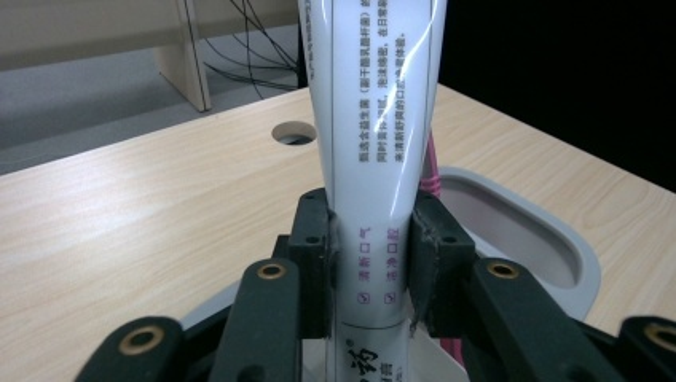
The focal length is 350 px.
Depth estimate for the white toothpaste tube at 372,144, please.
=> 8.3cm
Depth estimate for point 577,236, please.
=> 12.8cm
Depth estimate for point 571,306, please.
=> 10.7cm
